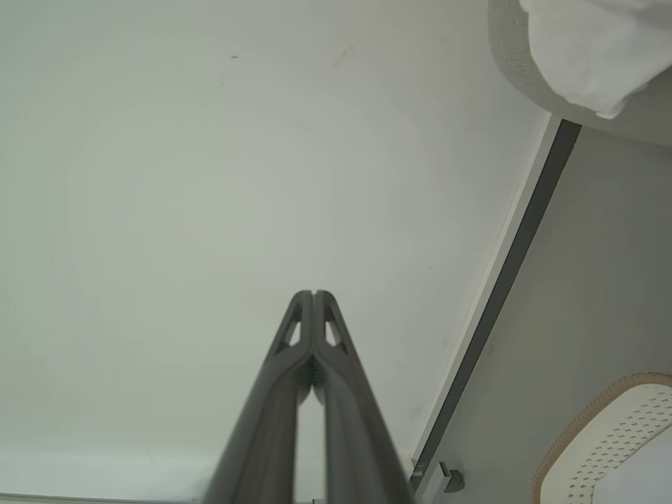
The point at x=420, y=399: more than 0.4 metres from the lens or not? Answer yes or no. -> Yes
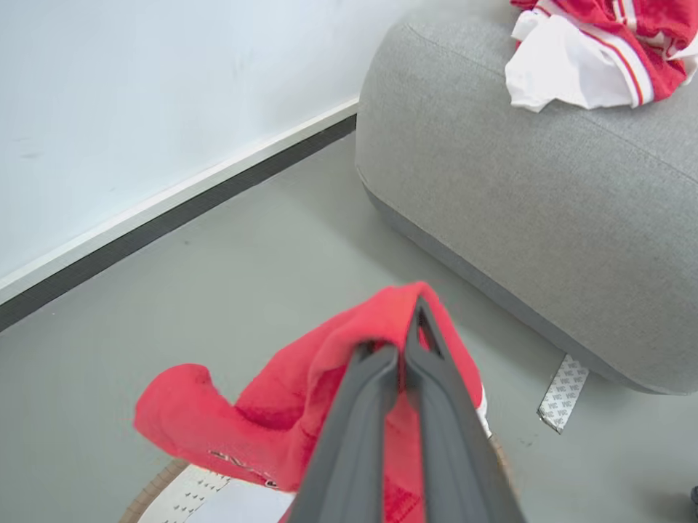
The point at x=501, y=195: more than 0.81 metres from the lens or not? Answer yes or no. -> No
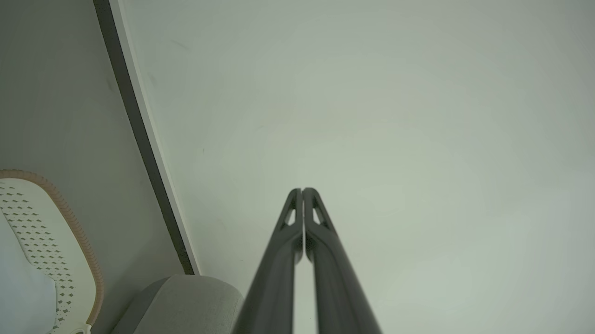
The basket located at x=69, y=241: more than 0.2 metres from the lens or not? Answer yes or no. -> Yes
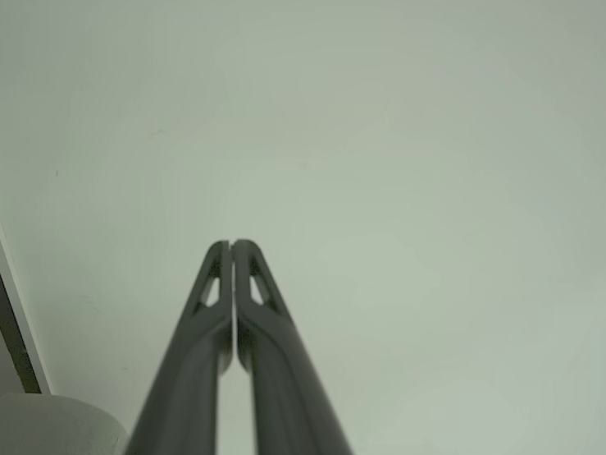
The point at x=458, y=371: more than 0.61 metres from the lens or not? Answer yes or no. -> Yes
